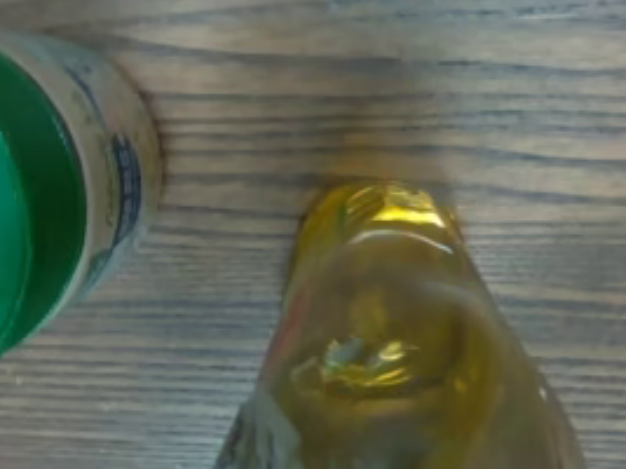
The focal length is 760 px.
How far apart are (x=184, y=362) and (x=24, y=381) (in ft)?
0.157

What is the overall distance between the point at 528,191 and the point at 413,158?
3.1 centimetres

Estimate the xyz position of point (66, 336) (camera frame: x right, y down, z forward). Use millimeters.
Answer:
(-70, 29, 216)

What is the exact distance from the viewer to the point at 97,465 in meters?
0.224

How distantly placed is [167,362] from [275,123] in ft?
0.244

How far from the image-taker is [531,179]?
198mm

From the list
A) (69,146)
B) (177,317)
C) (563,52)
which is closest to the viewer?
(69,146)

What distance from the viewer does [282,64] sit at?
19.6cm

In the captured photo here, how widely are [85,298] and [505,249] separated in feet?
0.382

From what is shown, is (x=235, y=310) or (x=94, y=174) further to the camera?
(x=235, y=310)

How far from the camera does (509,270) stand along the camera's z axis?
0.204m

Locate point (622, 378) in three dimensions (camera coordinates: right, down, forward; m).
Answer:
(0.085, 0.040, 0.208)

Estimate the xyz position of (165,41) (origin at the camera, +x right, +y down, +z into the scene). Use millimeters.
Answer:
(-38, -50, 197)

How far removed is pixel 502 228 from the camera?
201 millimetres

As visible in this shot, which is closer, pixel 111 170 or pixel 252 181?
pixel 111 170

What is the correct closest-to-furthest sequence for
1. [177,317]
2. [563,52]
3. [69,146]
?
[69,146], [563,52], [177,317]

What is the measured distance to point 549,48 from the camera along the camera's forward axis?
191 mm

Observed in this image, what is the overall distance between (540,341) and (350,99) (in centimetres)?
8.3

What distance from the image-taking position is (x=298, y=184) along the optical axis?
20.3 cm

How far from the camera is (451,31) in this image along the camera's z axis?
0.192 meters

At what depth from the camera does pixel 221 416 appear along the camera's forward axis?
0.218m

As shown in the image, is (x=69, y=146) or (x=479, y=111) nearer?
(x=69, y=146)
